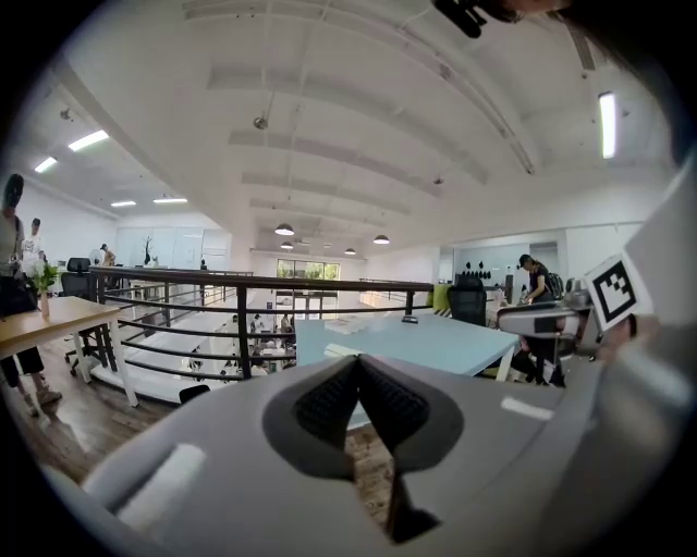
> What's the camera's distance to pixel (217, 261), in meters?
4.29 m
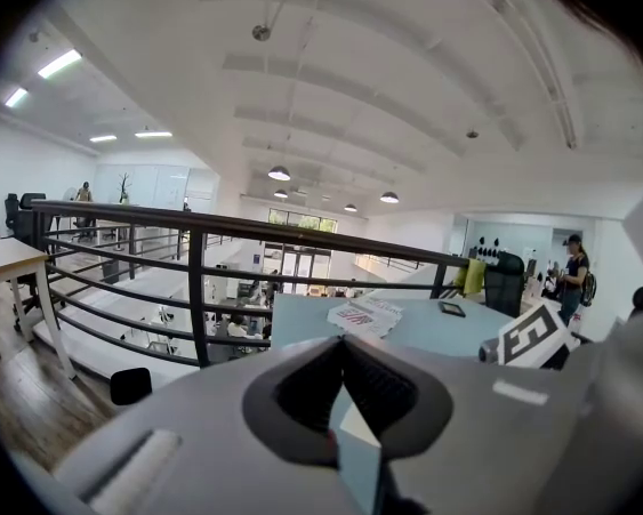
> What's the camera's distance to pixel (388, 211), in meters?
5.79 m
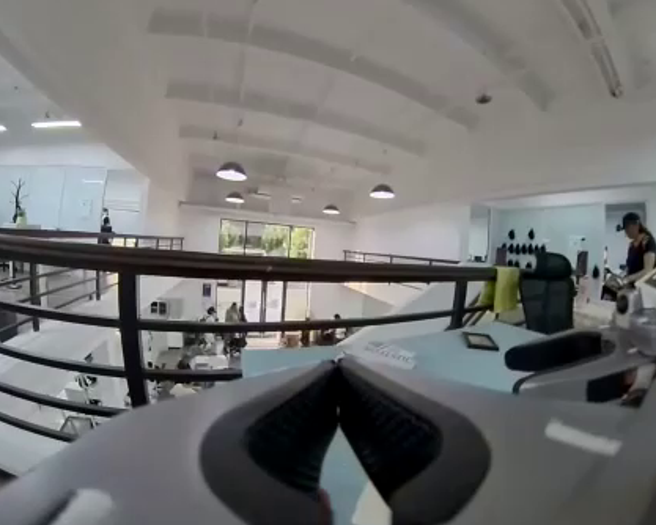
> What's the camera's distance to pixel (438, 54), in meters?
2.32 m
